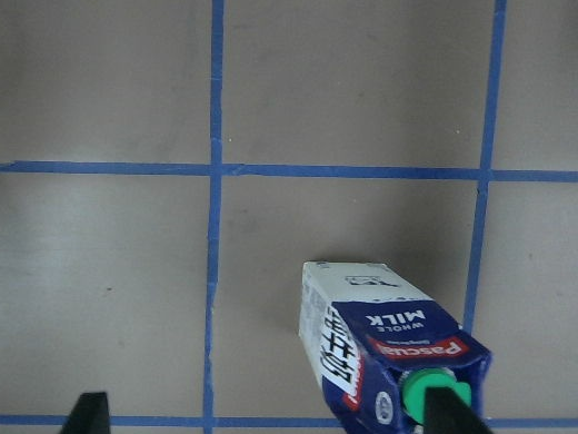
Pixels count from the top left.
fingertips → the green cap @ (434, 377) (cm): 16.1
